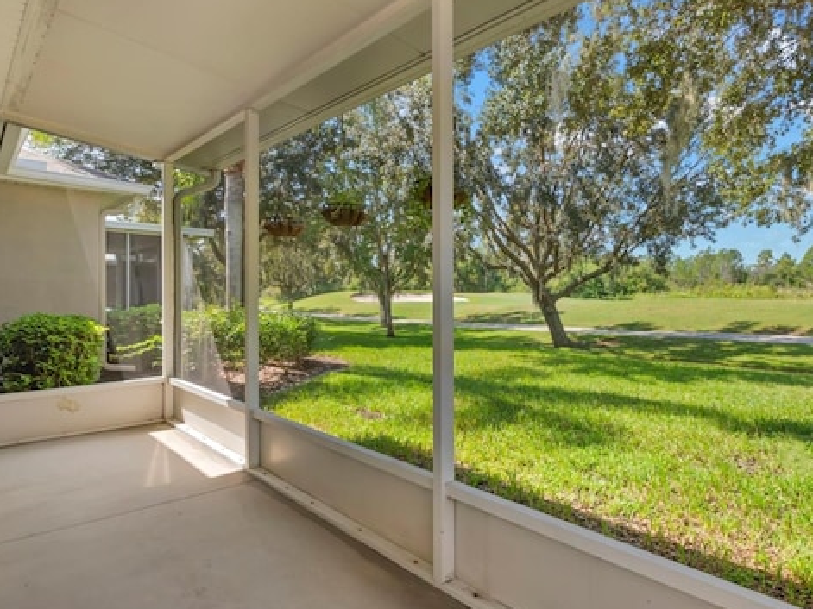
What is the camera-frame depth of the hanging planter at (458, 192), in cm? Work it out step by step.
Edges: (415, 188), (465, 203)
Actual span parallel to the image plane ≈ 36.7 cm
Span in the image = √((465 − 415)² + (203 − 188)²) = 52 px
Focal length ≈ 480 px
Depth = focal length × actual span ÷ span in the image = 480 × 36.7 ÷ 52 = 338.8 cm
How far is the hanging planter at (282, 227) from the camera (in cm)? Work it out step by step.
Edges: (262, 228), (303, 227)
Actual span parallel to the image plane ≈ 37.5 cm
Span in the image = √((303 − 262)² + (228 − 227)²) = 41 px
Depth = focal length × actual span ÷ span in the image = 480 × 37.5 ÷ 41 = 439.0 cm
